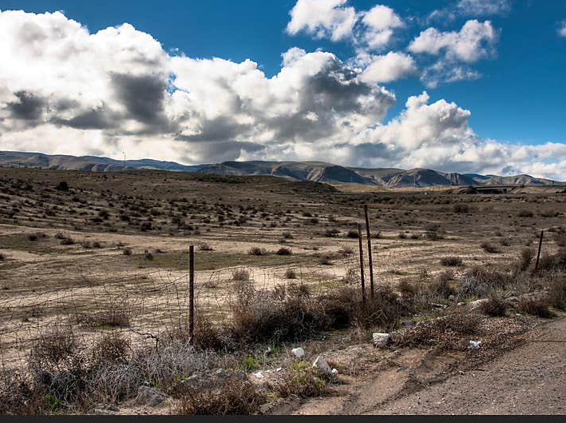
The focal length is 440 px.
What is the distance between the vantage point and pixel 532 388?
23.3 feet

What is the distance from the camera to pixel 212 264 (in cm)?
2292

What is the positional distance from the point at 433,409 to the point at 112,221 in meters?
42.6

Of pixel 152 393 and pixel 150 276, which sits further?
pixel 150 276

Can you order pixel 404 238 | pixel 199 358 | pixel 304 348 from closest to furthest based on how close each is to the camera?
1. pixel 199 358
2. pixel 304 348
3. pixel 404 238

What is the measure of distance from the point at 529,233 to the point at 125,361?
4069cm

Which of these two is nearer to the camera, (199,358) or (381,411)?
(381,411)

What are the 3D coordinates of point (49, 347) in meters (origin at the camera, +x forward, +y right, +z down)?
(7.31, -4.02, 2.33)

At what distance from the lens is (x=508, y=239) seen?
33323 mm

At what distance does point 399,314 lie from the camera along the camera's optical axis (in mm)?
11803

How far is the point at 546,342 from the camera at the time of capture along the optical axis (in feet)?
31.6

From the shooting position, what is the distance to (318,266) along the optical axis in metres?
22.1

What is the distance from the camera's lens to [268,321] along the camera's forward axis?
10.3 m

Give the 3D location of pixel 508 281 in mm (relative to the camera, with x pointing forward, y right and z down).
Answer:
(16036, 8017, 2512)

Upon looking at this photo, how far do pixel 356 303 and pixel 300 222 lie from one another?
39291mm

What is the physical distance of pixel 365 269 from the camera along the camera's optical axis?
20.6 m

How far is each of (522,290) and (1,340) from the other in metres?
15.2

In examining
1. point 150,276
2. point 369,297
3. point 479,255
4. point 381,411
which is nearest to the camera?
point 381,411

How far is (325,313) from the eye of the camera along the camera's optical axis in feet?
36.5

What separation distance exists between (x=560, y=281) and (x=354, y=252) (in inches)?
557

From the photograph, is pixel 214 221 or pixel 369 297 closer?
pixel 369 297

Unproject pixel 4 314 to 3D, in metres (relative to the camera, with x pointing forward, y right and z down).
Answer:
(12.28, -8.09, 2.99)

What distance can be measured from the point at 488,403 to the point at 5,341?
10.1m
